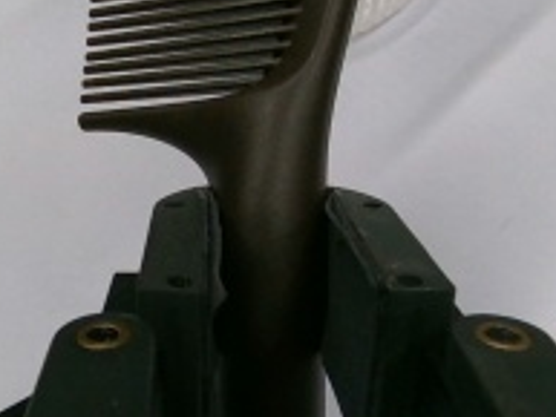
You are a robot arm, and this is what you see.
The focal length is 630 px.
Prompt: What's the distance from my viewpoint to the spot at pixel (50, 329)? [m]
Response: 0.182

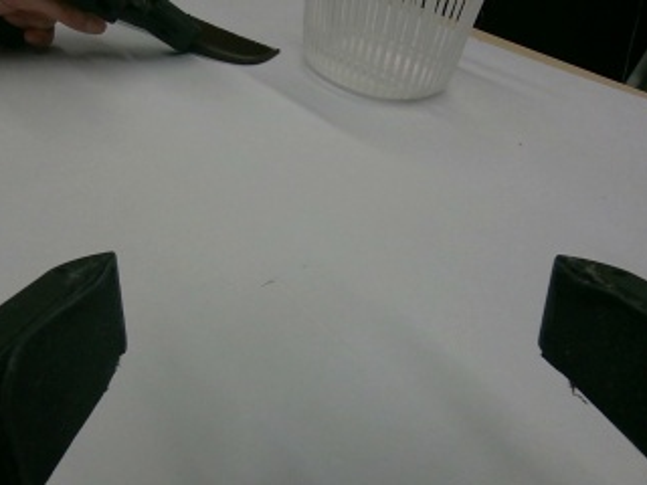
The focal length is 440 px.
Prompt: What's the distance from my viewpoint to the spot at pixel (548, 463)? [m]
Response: 0.151

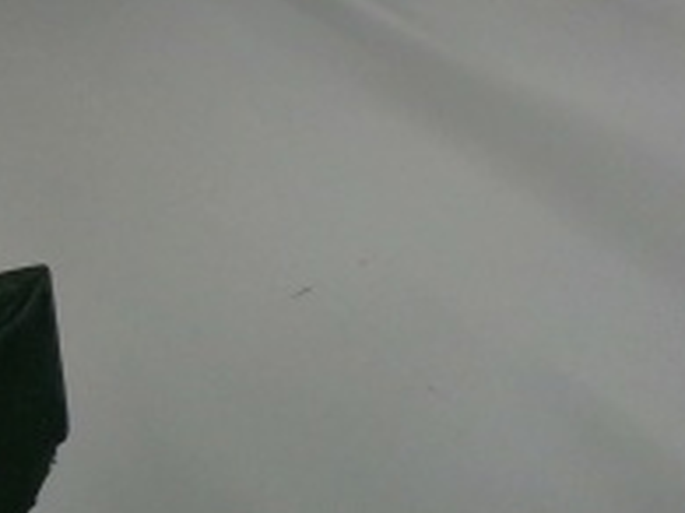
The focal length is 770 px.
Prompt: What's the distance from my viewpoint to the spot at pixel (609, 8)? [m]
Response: 0.309

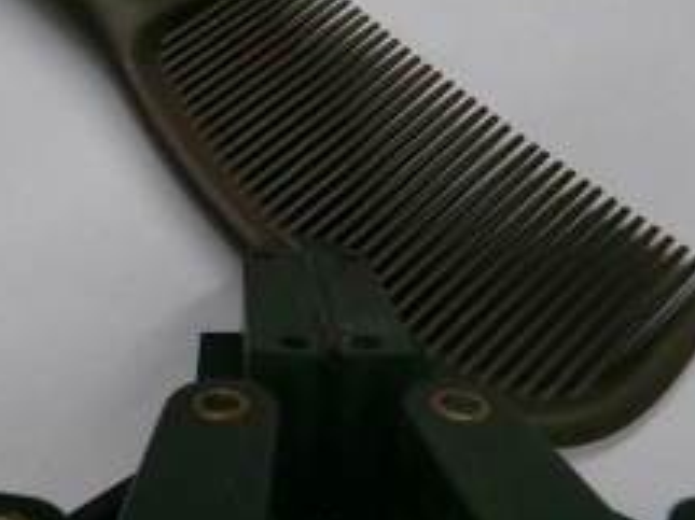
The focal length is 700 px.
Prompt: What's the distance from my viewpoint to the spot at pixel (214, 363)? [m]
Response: 0.085

